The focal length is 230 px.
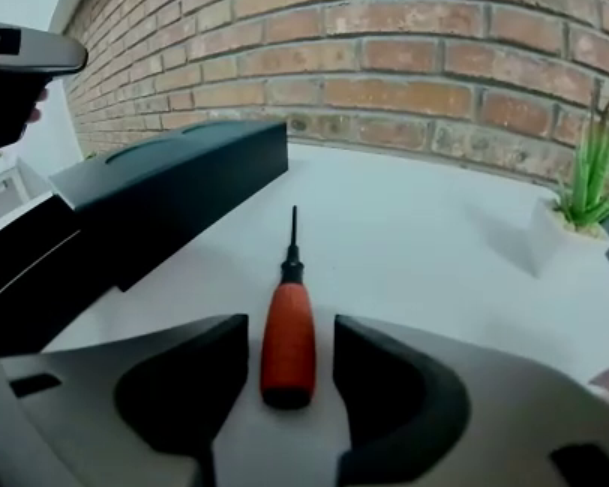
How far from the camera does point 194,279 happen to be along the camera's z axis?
146 millimetres

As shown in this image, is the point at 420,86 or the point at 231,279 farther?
the point at 420,86

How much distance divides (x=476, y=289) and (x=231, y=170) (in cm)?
21.7

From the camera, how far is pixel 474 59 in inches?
7.90

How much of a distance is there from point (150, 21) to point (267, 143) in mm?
616

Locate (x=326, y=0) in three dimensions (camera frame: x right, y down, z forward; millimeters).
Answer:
(40, -361, 225)

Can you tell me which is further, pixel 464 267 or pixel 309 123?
pixel 309 123

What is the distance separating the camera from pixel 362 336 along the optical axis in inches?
3.29

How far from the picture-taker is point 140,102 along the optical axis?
55.4 centimetres

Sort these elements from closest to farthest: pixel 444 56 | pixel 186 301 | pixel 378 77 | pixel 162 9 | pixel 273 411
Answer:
pixel 273 411 → pixel 186 301 → pixel 444 56 → pixel 378 77 → pixel 162 9

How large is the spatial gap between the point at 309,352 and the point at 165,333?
2.51 inches

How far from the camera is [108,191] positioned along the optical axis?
107 millimetres

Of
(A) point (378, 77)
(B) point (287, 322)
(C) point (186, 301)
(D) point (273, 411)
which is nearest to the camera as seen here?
(D) point (273, 411)

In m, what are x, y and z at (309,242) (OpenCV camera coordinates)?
(0.004, -0.001, 0.177)

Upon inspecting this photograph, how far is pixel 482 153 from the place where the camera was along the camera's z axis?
27.0 centimetres

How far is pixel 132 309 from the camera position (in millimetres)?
124

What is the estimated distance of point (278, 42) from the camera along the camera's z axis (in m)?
0.296

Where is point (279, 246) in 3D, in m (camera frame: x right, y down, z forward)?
(-0.019, 0.003, 0.174)

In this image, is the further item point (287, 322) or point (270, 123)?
point (270, 123)

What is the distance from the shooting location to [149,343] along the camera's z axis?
0.065m

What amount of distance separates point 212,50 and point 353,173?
412 millimetres

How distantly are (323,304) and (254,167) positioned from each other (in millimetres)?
162

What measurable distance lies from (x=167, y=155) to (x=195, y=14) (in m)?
0.462
